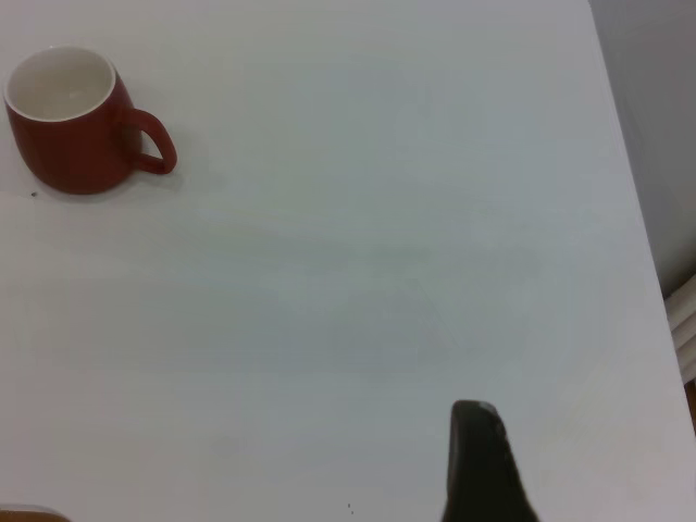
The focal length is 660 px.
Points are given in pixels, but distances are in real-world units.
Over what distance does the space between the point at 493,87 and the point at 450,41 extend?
0.070 meters

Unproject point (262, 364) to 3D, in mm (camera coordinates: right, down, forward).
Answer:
(-58, 72, 485)

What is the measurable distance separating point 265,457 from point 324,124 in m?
0.303

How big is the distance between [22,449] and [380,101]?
412 millimetres

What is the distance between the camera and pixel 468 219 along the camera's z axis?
56.3 cm

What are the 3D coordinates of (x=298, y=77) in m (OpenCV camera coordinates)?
(-0.041, -0.180, 0.630)

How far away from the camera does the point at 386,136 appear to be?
602 mm

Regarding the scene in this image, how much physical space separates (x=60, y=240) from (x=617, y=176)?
476 millimetres

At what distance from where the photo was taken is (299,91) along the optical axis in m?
0.621

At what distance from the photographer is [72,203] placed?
1.777 ft

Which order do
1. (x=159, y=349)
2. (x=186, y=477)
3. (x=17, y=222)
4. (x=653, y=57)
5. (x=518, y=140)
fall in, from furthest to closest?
1. (x=653, y=57)
2. (x=518, y=140)
3. (x=17, y=222)
4. (x=159, y=349)
5. (x=186, y=477)

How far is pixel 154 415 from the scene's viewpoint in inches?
18.13

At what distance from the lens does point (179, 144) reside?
58.1 centimetres

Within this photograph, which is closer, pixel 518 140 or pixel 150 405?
pixel 150 405

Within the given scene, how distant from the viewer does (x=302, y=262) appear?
53.0 centimetres

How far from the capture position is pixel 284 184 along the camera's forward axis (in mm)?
568

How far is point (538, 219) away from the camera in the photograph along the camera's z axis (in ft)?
1.860

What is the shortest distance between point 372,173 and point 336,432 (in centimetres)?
23.2

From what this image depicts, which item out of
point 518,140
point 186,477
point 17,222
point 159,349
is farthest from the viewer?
point 518,140

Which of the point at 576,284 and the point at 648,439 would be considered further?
the point at 576,284

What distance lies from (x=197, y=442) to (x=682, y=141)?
778mm

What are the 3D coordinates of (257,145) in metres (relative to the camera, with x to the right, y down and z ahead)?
(-0.075, -0.108, 0.587)

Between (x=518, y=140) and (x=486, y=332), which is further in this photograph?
(x=518, y=140)
